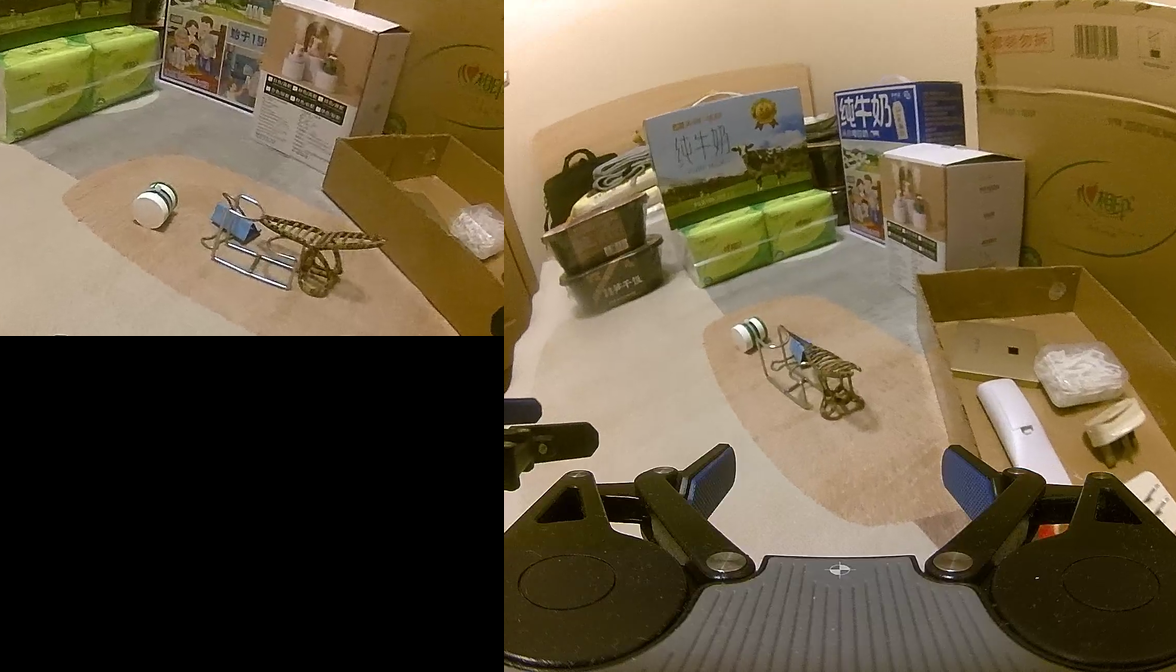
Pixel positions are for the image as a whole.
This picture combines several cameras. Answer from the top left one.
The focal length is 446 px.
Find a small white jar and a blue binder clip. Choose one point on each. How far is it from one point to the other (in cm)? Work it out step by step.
Small white jar: at (154, 208), depth ≈ 37.4 cm
Blue binder clip: at (236, 224), depth ≈ 38.9 cm
Difference across the image ≈ 7.1 cm
Depth difference = 38.9 − 37.4 = 1.5 cm
Distance = √(difference across the image² + depth difference²) = √(7.1² + 1.5²) = 7.3 cm
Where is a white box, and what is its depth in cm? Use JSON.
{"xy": [327, 77], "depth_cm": 45.6}
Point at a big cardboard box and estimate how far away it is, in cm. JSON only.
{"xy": [503, 35], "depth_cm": 41.3}
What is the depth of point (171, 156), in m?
0.494
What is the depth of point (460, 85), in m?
0.479
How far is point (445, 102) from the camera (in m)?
0.503
